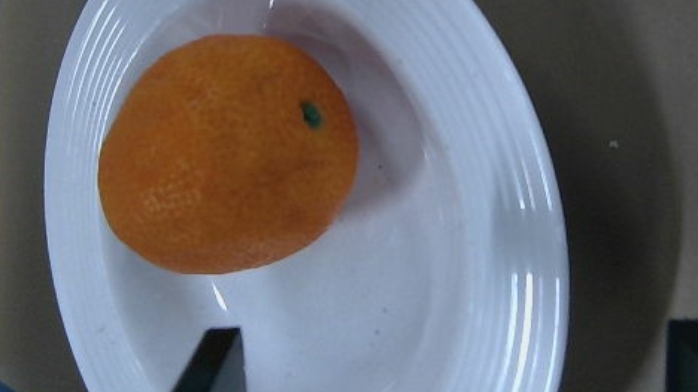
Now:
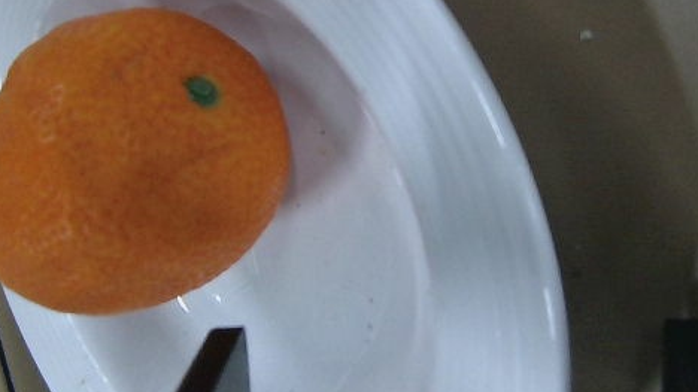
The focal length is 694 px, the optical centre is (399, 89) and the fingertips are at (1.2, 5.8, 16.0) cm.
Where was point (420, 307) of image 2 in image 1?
[431, 324]
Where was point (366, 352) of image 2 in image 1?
[368, 353]
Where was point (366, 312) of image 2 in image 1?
[377, 319]
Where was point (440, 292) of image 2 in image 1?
[467, 308]
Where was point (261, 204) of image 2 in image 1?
[332, 213]
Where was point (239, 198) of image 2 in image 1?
[322, 204]
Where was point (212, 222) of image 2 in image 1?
[299, 218]
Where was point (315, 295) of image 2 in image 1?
[334, 297]
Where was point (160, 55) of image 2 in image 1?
[288, 81]
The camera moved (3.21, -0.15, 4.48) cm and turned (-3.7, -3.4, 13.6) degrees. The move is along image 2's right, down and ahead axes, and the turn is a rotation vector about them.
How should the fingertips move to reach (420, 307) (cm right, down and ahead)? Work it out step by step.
In image 1: (431, 324)
Lens distortion: small
With the camera's turn undone = (431, 324) rotated by (3.7, 3.4, -13.6) degrees = (520, 258)
Disparity in x = 520 - 420 = 100 px
Pixels from centre = 520 - 399 = 121 px
Depth = (focal length * move right - pixels from centre * move ahead) / disparity = (694 * 3.21 - 121 * 4.48) / 100 = (2227.74 - 542.08) / 100 = 1685.66 / 100 = 16.9 cm
Right of the camera = (x - centre x) * depth / focal length = (420 - 399) * 16.9 / 694 = 0.5 cm
Down from the camera = (y - centre y) * depth / focal length = (307 - 89) * 16.9 / 694 = 5.3 cm
From the fingertips = (right, down, depth) - fingertips = (0.5, 5.3, 16.9) - (1.2, 5.8, 16.0) = (-0.7, -0.5, 0.9) cm
If I closed now, would that point be between the fingertips? maybe
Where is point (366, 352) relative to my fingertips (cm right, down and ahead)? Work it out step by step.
In image 1: (368, 353)
Lens distortion: small
With the camera's turn undone = (368, 353) rotated by (3.7, 3.4, -13.6) degrees = (465, 299)
Disparity in x = 465 - 366 = 99 px
Pixels from centre = 465 - 399 = 66 px
Depth = (focal length * move right - pixels from centre * move ahead) / disparity = (694 * 3.21 - 66 * 4.48) / 99 = (2227.74 - 295.68) / 99 = 1932.06 / 99 = 19.5 cm
Right of the camera = (x - centre x) * depth / focal length = (366 - 399) * 19.5 / 694 = -0.9 cm
Down from the camera = (y - centre y) * depth / focal length = (352 - 89) * 19.5 / 694 = 7.4 cm
From the fingertips = (right, down, depth) - fingertips = (-0.9, 7.4, 19.5) - (1.2, 5.8, 16.0) = (-2.1, 1.6, 3.5) cm
If I closed now, would that point be between the fingertips? no
